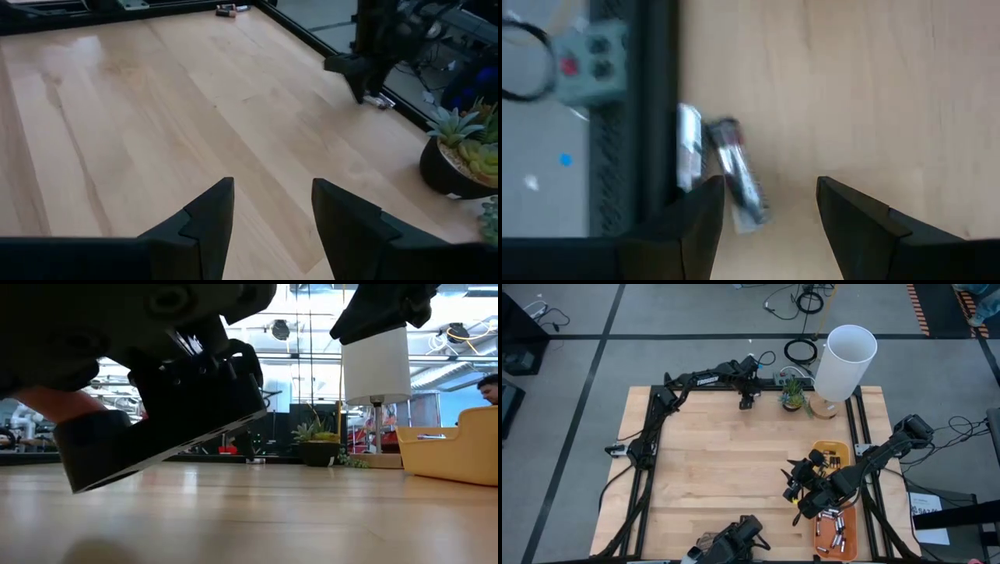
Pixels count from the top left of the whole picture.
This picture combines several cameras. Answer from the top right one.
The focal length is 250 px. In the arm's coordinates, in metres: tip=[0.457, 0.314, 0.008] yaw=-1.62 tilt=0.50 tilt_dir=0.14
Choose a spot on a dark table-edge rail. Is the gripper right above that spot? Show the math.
Dark table-edge rail: at (658, 109)
Spot straight below the gripper: (776, 186)
Error right in the picture ≈ -0.048 m
Error up in the picture ≈ 0.032 m
Picture right, in the arm's axes = (cos(yaw), sin(yaw)) = (cos(-1.62), sin(-1.62)) = (-0.049, -0.999)
Picture up, in the arm's axes = (-sin(yaw), cos(yaw)) = (0.999, -0.049)
Move = error right * picture right + error up * picture up = -0.048 * (-0.049, -0.999) + 0.032 * (0.999, -0.049) = (0.034, 0.046) m
New position = tip + move = (0.457, 0.314) + (0.034, 0.046) = (0.491, 0.360) m
Distance to move = sqrt(0.034^2 + 0.046^2) = 0.057 m
Lined up (within 0.02 m)? 0.057 >= 0.02, so no
